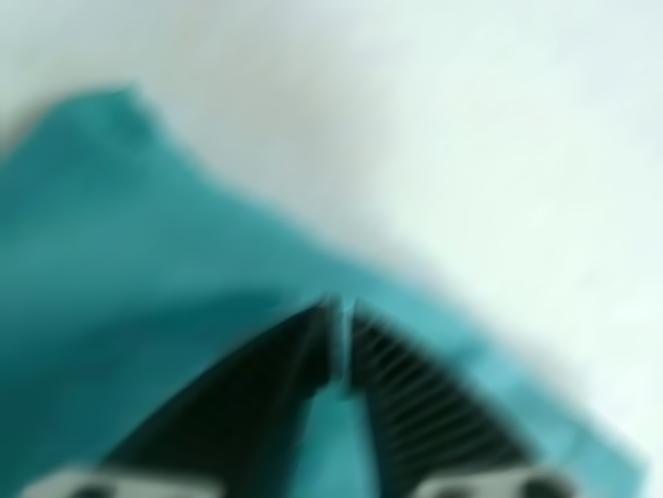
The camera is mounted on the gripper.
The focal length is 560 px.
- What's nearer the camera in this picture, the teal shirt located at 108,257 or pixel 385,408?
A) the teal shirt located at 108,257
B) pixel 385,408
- B) pixel 385,408
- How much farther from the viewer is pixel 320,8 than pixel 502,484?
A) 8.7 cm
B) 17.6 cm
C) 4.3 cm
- A) 8.7 cm
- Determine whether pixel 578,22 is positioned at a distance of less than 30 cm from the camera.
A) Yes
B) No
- A) Yes
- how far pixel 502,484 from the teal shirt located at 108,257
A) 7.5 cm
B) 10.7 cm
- B) 10.7 cm
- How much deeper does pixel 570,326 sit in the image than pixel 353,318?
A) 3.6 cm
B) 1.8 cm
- A) 3.6 cm
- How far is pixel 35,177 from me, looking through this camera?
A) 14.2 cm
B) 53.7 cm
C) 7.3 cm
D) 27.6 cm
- A) 14.2 cm
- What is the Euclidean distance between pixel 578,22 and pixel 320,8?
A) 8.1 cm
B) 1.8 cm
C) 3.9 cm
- A) 8.1 cm
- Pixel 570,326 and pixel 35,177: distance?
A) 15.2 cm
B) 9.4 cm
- A) 15.2 cm
